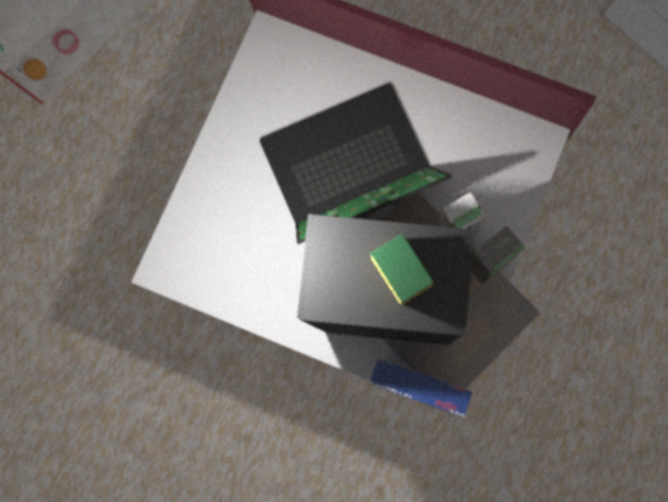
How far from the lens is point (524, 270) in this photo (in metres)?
2.42

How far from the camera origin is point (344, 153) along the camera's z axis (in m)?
1.61

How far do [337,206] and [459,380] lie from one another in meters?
0.51

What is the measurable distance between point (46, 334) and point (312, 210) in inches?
58.60

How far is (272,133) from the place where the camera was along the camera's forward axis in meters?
1.64

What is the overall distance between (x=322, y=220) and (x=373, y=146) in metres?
0.48

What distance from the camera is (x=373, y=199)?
4.798 ft

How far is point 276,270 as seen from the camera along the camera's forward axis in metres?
1.59

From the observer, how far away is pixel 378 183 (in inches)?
62.60

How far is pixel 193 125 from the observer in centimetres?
266.8

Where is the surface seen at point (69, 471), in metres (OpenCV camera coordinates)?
(-0.980, 0.824, 2.465)

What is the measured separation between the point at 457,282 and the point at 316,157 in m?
0.62

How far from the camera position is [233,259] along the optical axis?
1.61 m

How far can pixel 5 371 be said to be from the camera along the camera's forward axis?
2.56m

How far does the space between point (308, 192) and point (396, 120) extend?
0.924 feet

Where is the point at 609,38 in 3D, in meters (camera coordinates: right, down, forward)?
(1.107, -0.853, 2.553)

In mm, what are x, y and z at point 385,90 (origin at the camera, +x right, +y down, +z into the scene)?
(129, -401, 1633)

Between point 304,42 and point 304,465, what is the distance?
1.49 m
